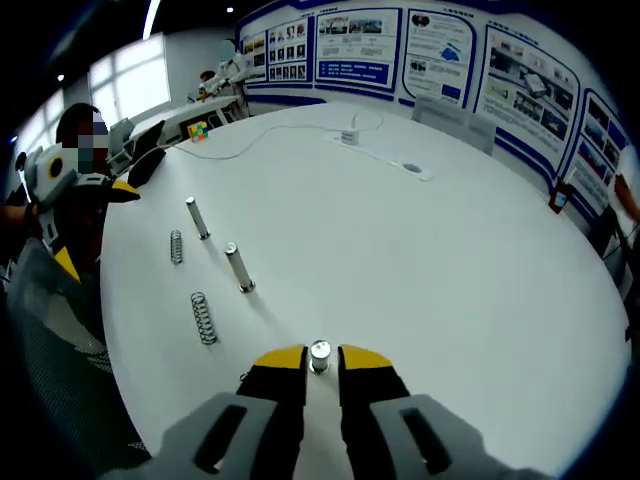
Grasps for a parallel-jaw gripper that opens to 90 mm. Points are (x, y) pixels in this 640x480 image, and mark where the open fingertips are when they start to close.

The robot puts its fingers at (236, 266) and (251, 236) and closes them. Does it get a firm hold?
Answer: No

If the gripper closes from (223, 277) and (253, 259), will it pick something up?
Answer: Yes

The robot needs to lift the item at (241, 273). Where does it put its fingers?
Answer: [[234, 285], [242, 256]]

